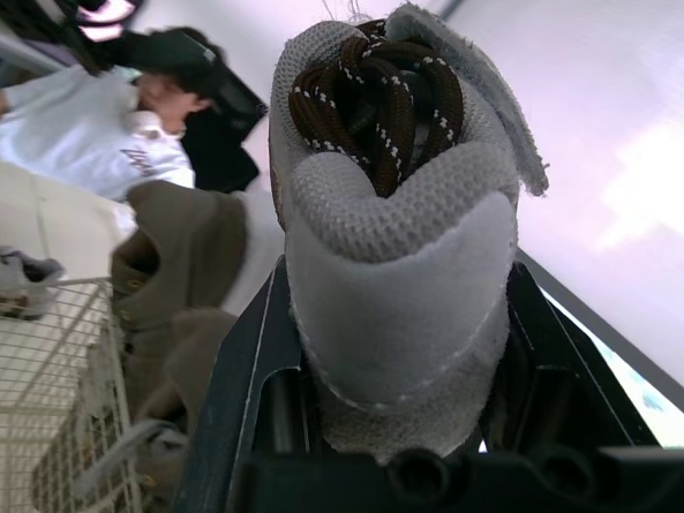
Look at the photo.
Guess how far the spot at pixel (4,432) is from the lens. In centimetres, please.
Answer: 38
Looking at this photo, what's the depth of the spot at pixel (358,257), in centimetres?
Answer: 6
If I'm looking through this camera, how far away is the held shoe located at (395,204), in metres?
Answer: 0.06
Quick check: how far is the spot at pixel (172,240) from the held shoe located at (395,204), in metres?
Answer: 0.25
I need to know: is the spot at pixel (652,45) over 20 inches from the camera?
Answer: yes
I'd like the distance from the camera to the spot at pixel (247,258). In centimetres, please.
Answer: 30
